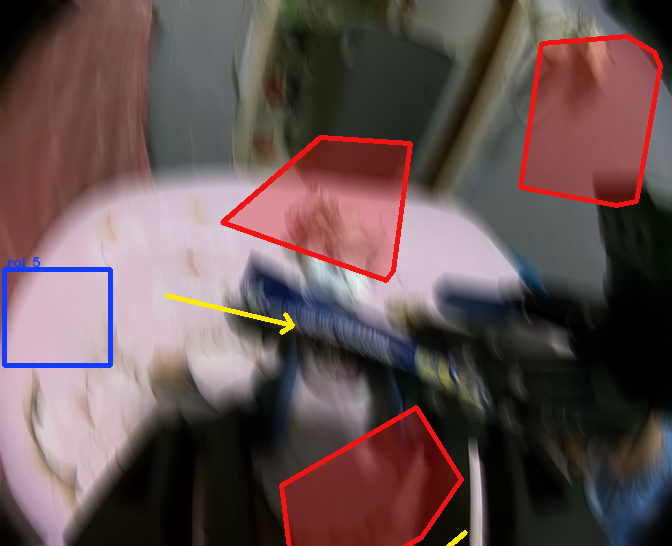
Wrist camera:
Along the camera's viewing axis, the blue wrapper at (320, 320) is 10.6 cm out.
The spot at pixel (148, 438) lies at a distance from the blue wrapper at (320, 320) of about 8.0 cm.
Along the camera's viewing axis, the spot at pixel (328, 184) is 24.4 cm out.
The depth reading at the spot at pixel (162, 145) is 41.8 cm.
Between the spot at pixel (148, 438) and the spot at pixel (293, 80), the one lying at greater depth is the spot at pixel (293, 80).
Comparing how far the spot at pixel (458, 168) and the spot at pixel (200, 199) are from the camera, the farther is the spot at pixel (458, 168).
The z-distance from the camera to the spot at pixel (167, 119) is 38.0 cm.
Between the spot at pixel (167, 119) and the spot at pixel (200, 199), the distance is 44.4 cm.
